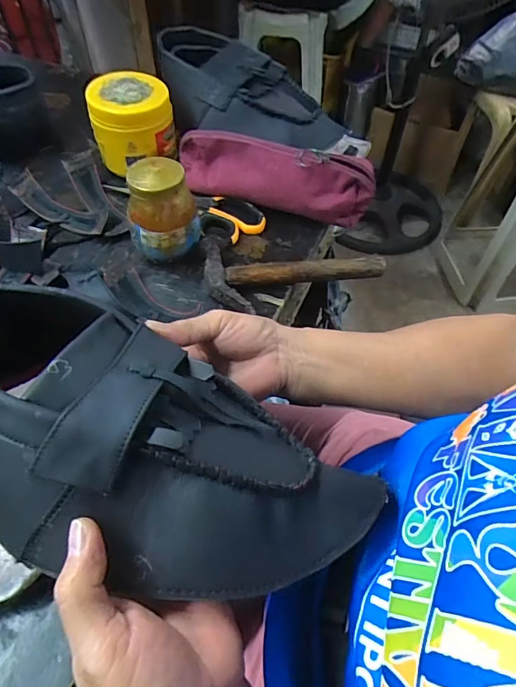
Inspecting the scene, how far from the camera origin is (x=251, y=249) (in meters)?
0.50

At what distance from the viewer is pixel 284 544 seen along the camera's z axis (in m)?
0.24

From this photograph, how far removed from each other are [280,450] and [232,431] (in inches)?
1.26

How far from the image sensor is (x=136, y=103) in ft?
1.70

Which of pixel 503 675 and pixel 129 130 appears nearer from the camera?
pixel 503 675

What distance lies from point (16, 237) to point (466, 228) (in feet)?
4.79

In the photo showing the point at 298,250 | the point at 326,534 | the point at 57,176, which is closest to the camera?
the point at 326,534

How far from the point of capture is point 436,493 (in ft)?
0.75

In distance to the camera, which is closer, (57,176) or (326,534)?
(326,534)

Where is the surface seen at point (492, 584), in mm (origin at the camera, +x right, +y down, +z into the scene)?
(90, 93, 174)

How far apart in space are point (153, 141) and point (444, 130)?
137.0 cm

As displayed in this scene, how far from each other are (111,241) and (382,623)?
1.450 feet

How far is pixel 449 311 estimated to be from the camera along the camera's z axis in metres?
1.44

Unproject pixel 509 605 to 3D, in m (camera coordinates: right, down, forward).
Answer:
(0.092, 0.096, 0.165)

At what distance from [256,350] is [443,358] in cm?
14.4

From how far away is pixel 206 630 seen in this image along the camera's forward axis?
0.725ft

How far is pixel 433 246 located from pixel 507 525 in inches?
59.01

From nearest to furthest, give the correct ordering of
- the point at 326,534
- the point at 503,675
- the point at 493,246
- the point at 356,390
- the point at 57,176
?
the point at 503,675 < the point at 326,534 < the point at 356,390 < the point at 57,176 < the point at 493,246

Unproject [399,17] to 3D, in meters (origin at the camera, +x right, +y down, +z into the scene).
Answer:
(0.514, -1.185, 1.638)

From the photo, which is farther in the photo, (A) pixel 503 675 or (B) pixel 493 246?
(B) pixel 493 246

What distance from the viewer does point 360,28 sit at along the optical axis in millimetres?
1593

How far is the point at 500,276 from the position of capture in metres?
1.27

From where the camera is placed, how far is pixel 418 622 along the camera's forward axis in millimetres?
190
